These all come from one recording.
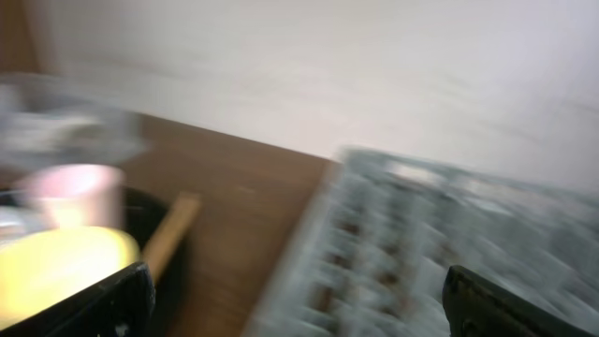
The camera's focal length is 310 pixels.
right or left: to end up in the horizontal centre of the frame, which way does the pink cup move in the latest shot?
Right.
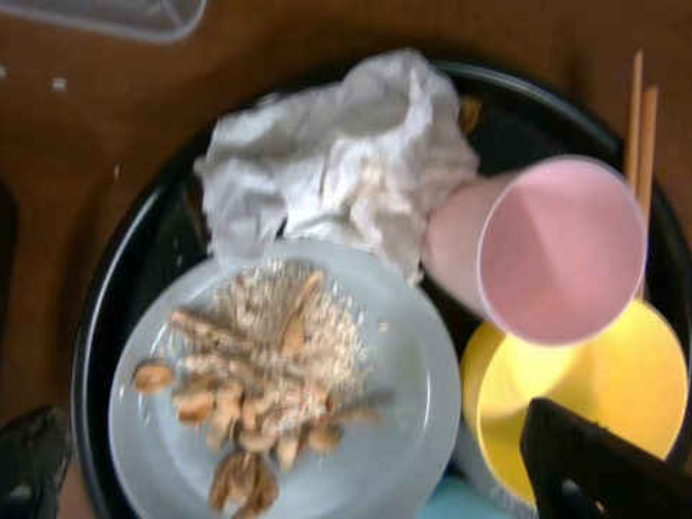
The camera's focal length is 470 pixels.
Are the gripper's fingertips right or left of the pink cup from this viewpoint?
Left.
